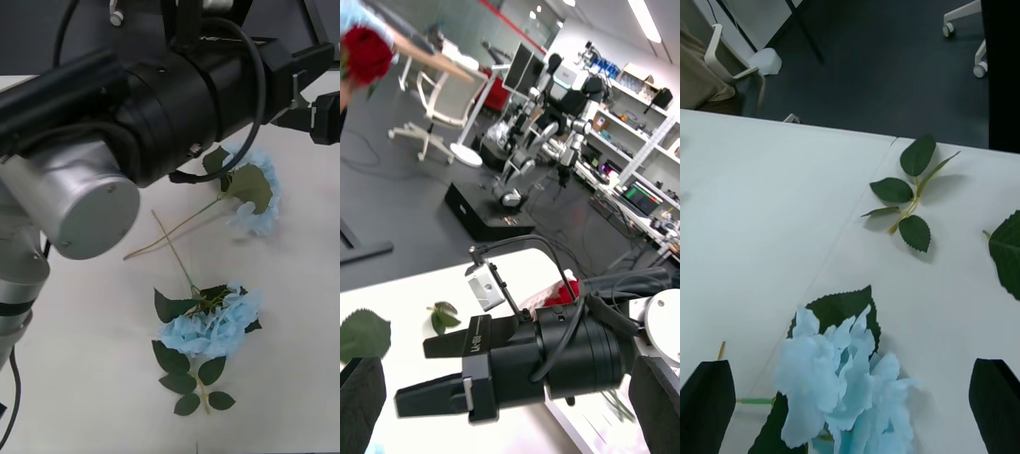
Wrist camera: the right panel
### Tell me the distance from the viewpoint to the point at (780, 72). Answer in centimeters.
I'd estimate 211.7 cm.

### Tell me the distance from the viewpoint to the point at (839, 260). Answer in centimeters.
I'd estimate 33.1 cm.

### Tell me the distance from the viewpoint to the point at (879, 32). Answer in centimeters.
I'd estimate 179.0 cm.

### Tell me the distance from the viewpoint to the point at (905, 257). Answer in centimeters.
I'd estimate 29.9 cm.

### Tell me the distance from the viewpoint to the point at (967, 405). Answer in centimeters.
I'd estimate 22.4 cm.

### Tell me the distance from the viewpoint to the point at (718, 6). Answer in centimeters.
I'd estimate 202.6 cm.

